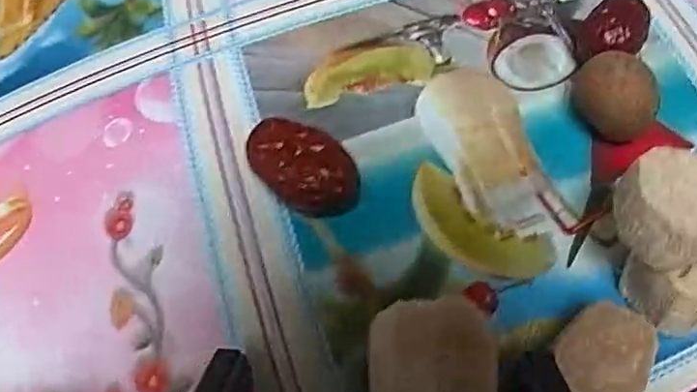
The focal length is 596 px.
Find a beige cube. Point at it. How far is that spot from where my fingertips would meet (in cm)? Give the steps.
Where the fingertips would meet: at (376, 370), depth ≈ 13.1 cm
Beige cube: at (429, 374), depth ≈ 10.4 cm
Ahead = object depth - fingertip depth = 10.4 - 13.1 = -2.7 cm
Right of the fingertips ≈ 0.9 cm
Down from the fingertips ≈ -0.6 cm
Straight-line distance = sqrt(ahead^2 + right^2 + down^2) = sqrt((-2.7)^2 + 0.9^2 + (-0.6)^2) = 2.9 cm
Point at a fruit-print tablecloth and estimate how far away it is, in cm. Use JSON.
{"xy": [17, 198], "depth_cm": 15.4}
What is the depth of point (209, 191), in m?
0.150
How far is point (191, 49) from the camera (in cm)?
17.3
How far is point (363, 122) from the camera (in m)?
0.155
